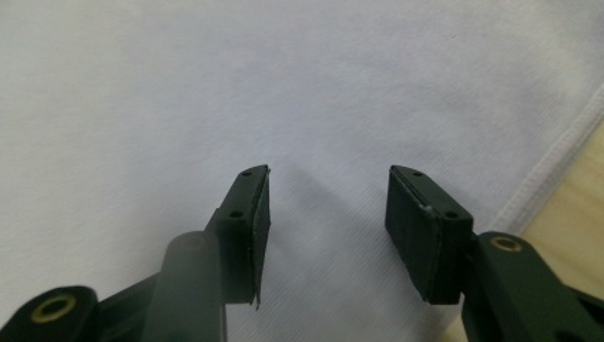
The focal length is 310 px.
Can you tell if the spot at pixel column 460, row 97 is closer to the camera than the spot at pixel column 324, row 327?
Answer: No
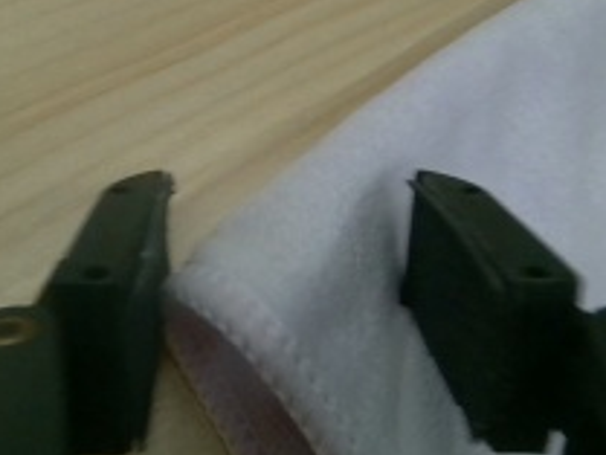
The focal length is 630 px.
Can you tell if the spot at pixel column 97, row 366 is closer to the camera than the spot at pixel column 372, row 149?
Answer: Yes
